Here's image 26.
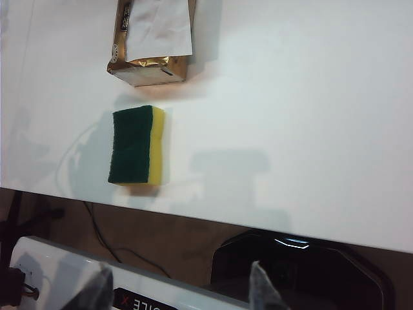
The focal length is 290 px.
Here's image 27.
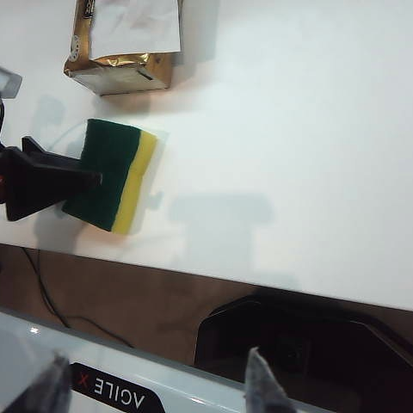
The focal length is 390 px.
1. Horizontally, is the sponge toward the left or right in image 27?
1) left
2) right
1
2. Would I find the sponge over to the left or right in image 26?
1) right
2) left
2
